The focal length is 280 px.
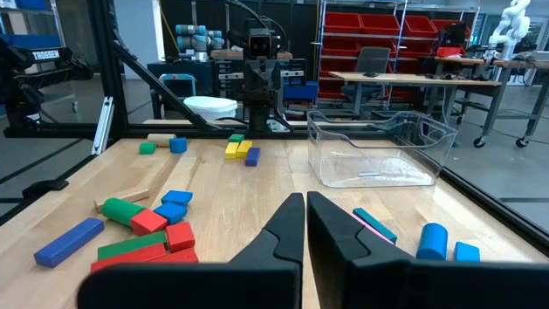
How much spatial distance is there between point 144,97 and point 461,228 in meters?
4.05

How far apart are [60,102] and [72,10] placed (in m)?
1.44

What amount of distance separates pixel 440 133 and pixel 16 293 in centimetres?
66.0

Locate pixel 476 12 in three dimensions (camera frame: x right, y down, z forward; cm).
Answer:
(303.9, -213.9, 420.5)

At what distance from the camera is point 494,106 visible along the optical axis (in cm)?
326.6

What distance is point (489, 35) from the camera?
14.249ft

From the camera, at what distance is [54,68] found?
2.470 feet

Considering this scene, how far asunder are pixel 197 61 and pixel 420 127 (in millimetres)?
2248

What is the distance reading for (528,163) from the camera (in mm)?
2917

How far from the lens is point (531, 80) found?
4.19 meters

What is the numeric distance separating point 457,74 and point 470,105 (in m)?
0.42

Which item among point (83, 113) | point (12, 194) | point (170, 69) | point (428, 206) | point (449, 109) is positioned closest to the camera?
point (428, 206)

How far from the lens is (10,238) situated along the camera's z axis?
360mm

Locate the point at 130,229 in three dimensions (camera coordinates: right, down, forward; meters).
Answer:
(-0.197, 0.102, 0.386)

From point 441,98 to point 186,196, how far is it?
13.173 ft

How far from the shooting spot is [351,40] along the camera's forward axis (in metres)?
3.86

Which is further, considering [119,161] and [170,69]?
[170,69]

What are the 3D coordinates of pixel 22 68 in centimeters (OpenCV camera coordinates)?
(-58.2, -19.8, 65.2)

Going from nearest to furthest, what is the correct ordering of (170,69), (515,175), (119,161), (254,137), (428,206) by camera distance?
(428,206) → (119,161) → (254,137) → (170,69) → (515,175)

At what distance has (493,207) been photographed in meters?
0.44

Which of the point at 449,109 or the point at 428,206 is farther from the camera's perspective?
the point at 449,109

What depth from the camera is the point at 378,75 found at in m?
3.22

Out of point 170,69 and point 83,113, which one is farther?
point 83,113
